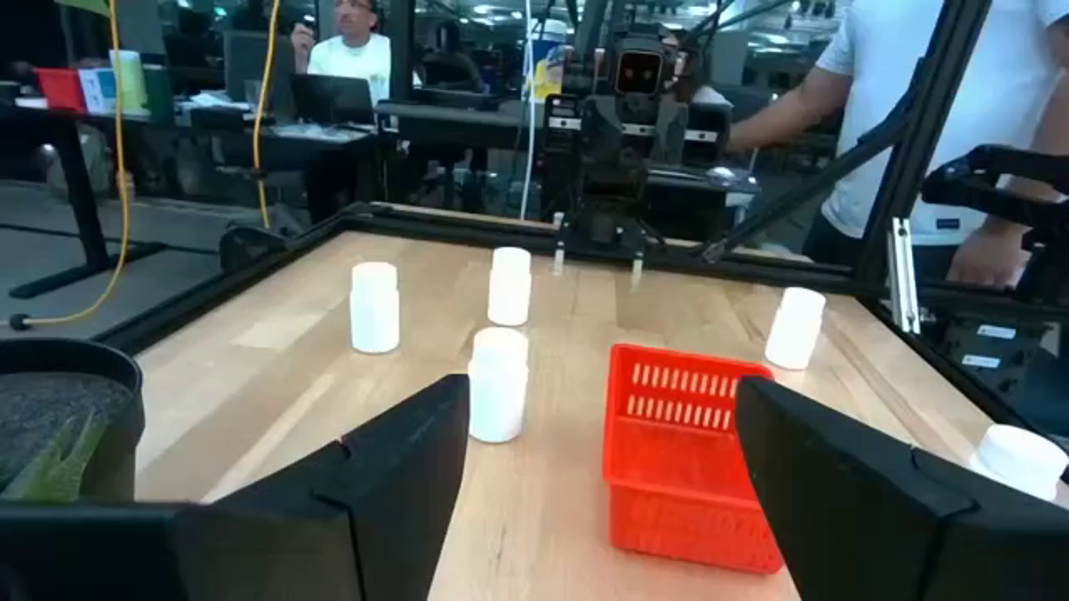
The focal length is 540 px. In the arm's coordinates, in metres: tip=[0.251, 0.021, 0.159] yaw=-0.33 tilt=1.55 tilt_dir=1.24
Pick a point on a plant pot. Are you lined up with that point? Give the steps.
Plant pot: at (60, 373)
Spot straight below the gripper: below the picture
Error right in the picture ≈ -0.224 m
Error up in the picture ≈ 0.125 m
Picture right, in the arm's axes = (cos(yaw), sin(yaw)) = (cos(-0.33), sin(-0.33)) = (0.946, -0.324)
Picture up, in the arm's axes = (-sin(yaw), cos(yaw)) = (0.324, 0.946)
Move = error right × picture right + error up × picture up = -0.224 × (0.946, -0.324) + 0.125 × (0.324, 0.946) = (-0.171, 0.191) m
New position = tip + move = (0.251, 0.021) + (-0.171, 0.191) = (0.080, 0.212) m
Distance to move = √((-0.171)² + 0.191²) = 0.256 m
Lined up (within 0.02 m)? 0.256 ≥ 0.02, so no
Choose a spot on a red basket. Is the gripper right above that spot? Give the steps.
Red basket: at (685, 510)
Spot straight below the gripper: below the picture
Error right in the picture ≈ 0.081 m
Error up in the picture ≈ 0.126 m
Picture right, in the arm's axes = (cos(yaw), sin(yaw)) = (cos(-0.33), sin(-0.33)) = (0.946, -0.324)
Picture up, in the arm's axes = (-sin(yaw), cos(yaw)) = (0.324, 0.946)
Move = error right × picture right + error up × picture up = 0.081 × (0.946, -0.324) + 0.126 × (0.324, 0.946) = (0.117, 0.093) m
New position = tip + move = (0.251, 0.021) + (0.117, 0.093) = (0.368, 0.114) m
Distance to move = √(0.117² + 0.093²) = 0.149 m
Lined up (within 0.02 m)? 0.149 ≥ 0.02, so no
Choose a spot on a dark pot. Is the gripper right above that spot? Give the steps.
Dark pot: at (30, 356)
Spot straight below the gripper: below the picture
Error right in the picture ≈ -0.237 m
Error up in the picture ≈ 0.126 m
Picture right, in the arm's axes = (cos(yaw), sin(yaw)) = (cos(-0.33), sin(-0.33)) = (0.946, -0.324)
Picture up, in the arm's axes = (-sin(yaw), cos(yaw)) = (0.324, 0.946)
Move = error right × picture right + error up × picture up = -0.237 × (0.946, -0.324) + 0.126 × (0.324, 0.946) = (-0.183, 0.196) m
New position = tip + move = (0.251, 0.021) + (-0.183, 0.196) = (0.068, 0.217) m
Distance to move = √((-0.183)² + 0.196²) = 0.268 m
Lined up (within 0.02 m)? 0.268 ≥ 0.02, so no
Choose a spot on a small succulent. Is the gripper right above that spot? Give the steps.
Small succulent: at (45, 483)
Spot straight below the gripper: below the picture
Error right in the picture ≈ -0.142 m
Error up in the picture ≈ 0.026 m
Picture right, in the arm's axes = (cos(yaw), sin(yaw)) = (cos(-0.33), sin(-0.33)) = (0.946, -0.324)
Picture up, in the arm's axes = (-sin(yaw), cos(yaw)) = (0.324, 0.946)
Move = error right × picture right + error up × picture up = -0.142 × (0.946, -0.324) + 0.026 × (0.324, 0.946) = (-0.126, 0.071) m
New position = tip + move = (0.251, 0.021) + (-0.126, 0.071) = (0.125, 0.092) m
Distance to move = √((-0.126)² + 0.071²) = 0.145 m
Lined up (within 0.02 m)? 0.145 ≥ 0.02, so no
